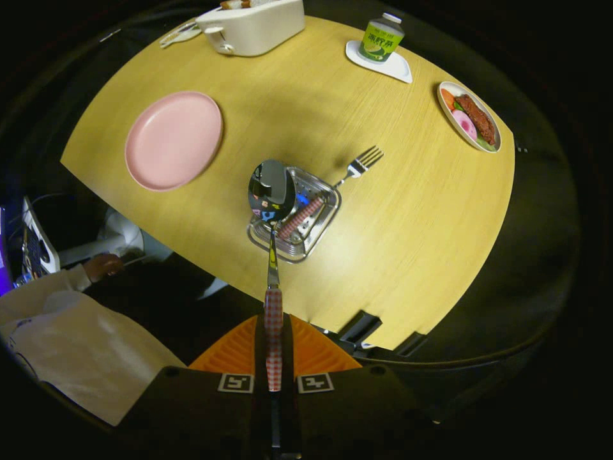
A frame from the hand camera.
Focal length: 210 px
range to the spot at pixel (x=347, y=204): 31.8 centimetres
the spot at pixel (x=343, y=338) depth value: 35.0 centimetres
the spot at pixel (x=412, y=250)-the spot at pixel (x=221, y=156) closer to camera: The spot at pixel (x=221, y=156)
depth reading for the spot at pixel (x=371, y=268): 34.1 centimetres
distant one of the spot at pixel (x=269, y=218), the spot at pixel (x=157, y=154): The spot at pixel (x=157, y=154)
